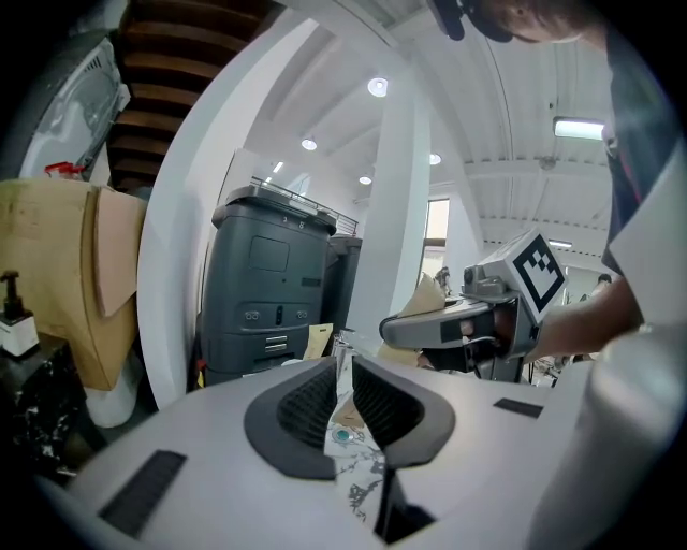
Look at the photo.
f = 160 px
I'm trying to figure out how much farther back point <351, 169> is than point <452, 352>. Any idea (feet)? Round it.
18 feet

am i right that point <272, 142> is further from camera than point <339, 158>
nope

hey which is further back, point <345, 201> or point <280, 307>
point <345, 201>

Could you estimate how far point <288, 234> is from the camera (feet)? Round it.
2 feet

